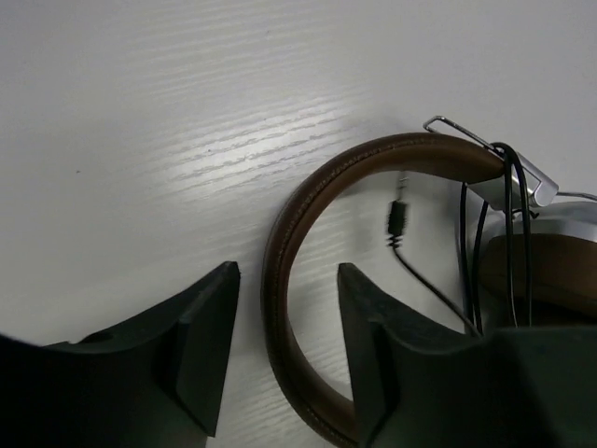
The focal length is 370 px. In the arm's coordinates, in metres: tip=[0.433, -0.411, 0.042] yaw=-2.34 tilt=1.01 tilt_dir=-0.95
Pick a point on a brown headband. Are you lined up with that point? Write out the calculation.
Brown headband: at (444, 156)
Going straight down, the gripper lands at: (286, 268)
Gap right in the picture ~ 0.061 m
Gap up in the picture ~ 0.045 m
Picture right, in the arm's axes = (cos(yaw), sin(yaw)) = (cos(-2.34), sin(-2.34)) = (-0.696, -0.718)
Picture up, in the arm's axes = (-sin(yaw), cos(yaw)) = (0.718, -0.696)
Move = gap right * picture right + gap up * picture up = 0.061 * (-0.696, -0.718) + 0.045 * (0.718, -0.696) = (-0.010, -0.075) m
New position = tip + move = (0.433, -0.411) + (-0.010, -0.075) = (0.423, -0.486) m
Distance to move = sqrt((-0.010)**2 + (-0.075)**2) = 0.076 m
Lined up (within 0.02 m)? 0.076 >= 0.02, so no
